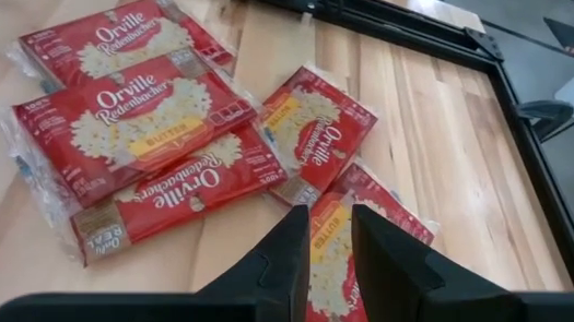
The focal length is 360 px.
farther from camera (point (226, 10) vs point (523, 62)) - point (523, 62)
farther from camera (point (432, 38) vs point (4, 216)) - point (432, 38)
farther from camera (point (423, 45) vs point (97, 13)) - point (423, 45)
